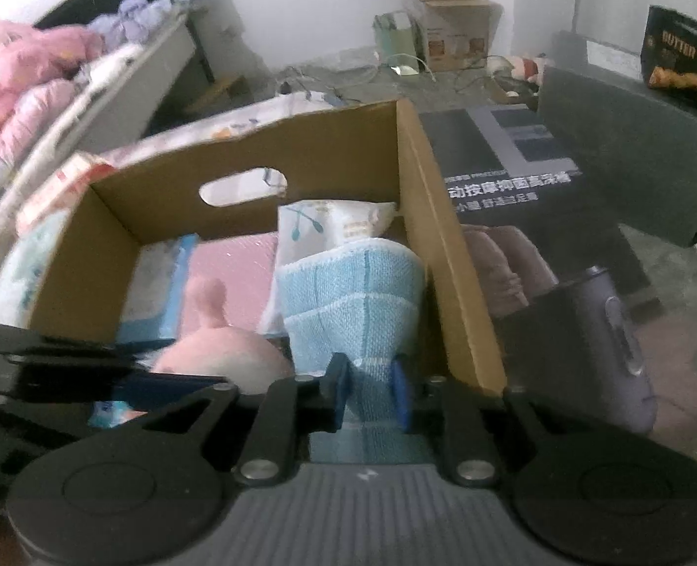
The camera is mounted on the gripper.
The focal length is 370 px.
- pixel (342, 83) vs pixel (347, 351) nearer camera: Pixel (347, 351).
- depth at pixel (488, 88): 1.26 m.
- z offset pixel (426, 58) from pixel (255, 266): 1.09 m.
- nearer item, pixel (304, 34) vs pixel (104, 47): Pixel (104, 47).
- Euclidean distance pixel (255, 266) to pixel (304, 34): 1.75 m.
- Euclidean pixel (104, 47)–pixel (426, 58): 1.41 m.
